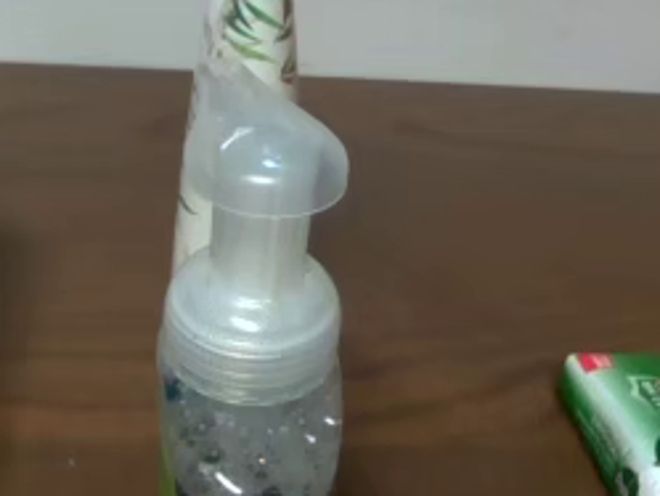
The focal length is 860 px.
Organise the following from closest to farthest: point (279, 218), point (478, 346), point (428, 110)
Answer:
point (279, 218) < point (478, 346) < point (428, 110)

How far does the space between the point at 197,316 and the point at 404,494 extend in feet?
0.531

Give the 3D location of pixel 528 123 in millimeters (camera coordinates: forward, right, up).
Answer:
(596, 136, 86)

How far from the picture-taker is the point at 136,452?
32.1cm

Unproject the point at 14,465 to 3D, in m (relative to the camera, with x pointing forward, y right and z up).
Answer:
(0.307, -0.113, -0.078)

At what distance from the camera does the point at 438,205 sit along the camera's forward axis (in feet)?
1.612

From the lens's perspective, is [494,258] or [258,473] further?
[494,258]

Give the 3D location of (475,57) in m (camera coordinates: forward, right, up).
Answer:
(0.623, 0.105, 0.139)

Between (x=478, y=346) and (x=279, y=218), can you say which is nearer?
(x=279, y=218)

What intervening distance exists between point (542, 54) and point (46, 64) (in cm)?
35.6

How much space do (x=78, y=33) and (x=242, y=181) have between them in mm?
453

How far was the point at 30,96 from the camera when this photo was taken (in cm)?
54.1

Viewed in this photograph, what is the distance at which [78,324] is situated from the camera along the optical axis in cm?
37.2

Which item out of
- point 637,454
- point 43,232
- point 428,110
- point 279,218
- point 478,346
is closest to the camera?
point 279,218

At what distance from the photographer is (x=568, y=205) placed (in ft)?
1.669

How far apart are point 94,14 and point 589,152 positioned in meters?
0.343

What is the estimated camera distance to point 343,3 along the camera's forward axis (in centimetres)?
58.6

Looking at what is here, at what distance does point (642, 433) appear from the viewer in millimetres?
323

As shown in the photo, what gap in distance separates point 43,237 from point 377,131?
0.232m

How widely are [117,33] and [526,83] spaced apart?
29.9cm

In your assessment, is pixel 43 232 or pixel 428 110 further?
pixel 428 110

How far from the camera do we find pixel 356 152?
531 millimetres

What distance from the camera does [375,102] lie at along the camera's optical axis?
1.956ft
